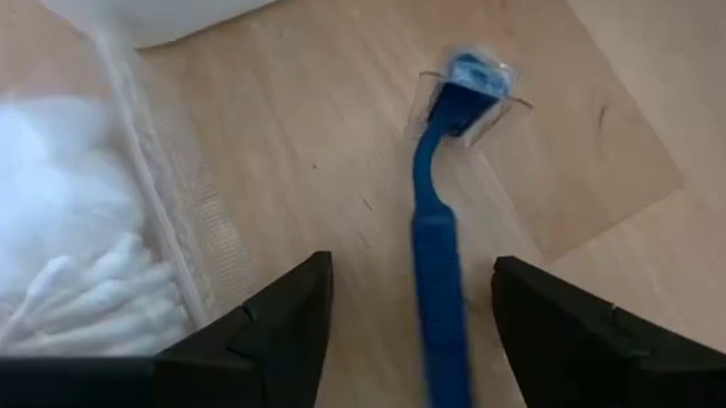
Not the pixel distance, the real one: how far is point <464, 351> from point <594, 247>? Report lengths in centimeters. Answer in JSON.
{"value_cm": 4.4}

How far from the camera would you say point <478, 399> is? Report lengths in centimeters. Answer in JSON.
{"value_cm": 10.1}

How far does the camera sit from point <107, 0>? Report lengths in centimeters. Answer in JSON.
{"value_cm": 10.4}

